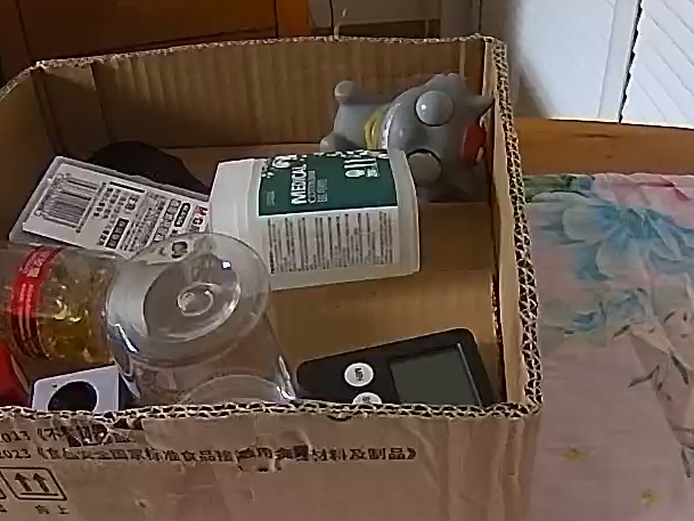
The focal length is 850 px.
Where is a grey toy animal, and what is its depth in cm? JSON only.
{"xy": [433, 123], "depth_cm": 37.5}
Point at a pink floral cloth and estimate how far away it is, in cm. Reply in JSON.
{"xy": [693, 426], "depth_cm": 33.2}
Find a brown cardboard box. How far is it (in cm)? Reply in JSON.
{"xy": [186, 478], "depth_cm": 25.3}
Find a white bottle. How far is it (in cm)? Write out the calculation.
Position in the image: (326, 216)
Opposite edges: (211, 229), (418, 208)
Apparent size = √((418 − 211)² + (229 − 208)²) = 208 px
Real size ≈ 8.2 cm
Depth = focal length × real size / apparent size = 850 × 8.2 / 208 = 33.5 cm
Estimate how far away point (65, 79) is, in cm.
40.7
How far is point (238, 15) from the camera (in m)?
1.133
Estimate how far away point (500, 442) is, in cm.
24.3
